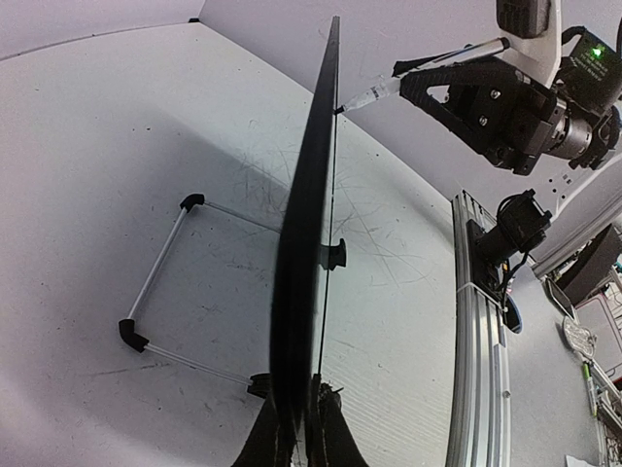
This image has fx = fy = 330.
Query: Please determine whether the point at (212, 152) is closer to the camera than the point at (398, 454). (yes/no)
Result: no
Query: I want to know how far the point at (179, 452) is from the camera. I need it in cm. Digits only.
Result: 16.9
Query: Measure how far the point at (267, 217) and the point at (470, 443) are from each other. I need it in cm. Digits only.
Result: 33.7
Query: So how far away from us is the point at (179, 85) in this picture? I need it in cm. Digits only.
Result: 43.4
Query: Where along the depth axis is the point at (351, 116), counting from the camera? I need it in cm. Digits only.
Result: 68.7
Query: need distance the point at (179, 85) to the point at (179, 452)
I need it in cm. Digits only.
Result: 45.4
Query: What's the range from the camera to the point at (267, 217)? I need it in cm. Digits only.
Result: 35.4
